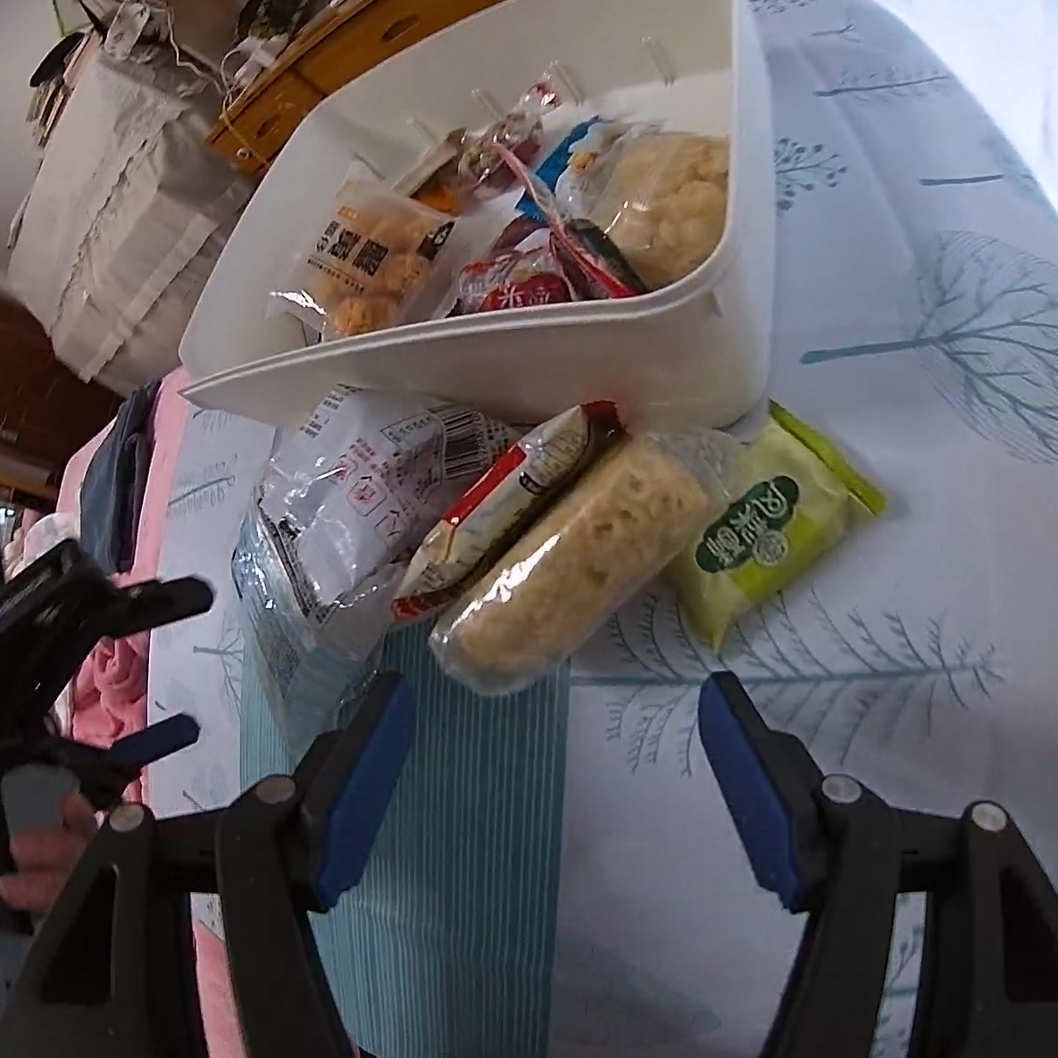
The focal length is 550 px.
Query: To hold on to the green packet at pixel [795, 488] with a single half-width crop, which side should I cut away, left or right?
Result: Left
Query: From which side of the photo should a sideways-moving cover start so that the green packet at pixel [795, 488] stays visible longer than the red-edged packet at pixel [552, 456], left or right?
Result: Left
